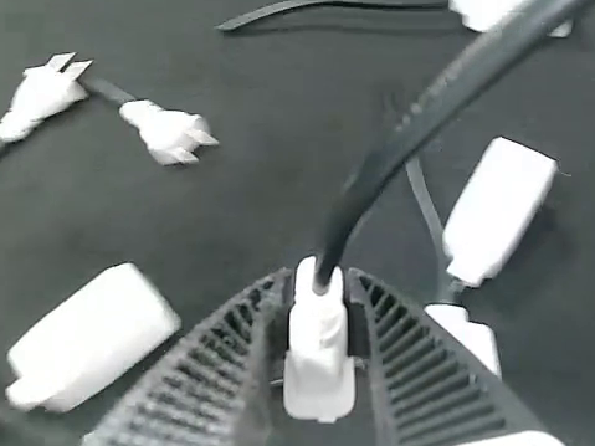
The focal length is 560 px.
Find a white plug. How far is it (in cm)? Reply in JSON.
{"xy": [316, 364], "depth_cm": 11.7}
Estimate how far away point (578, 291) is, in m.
0.215
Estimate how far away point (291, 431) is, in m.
0.196
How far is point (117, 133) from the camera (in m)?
0.274
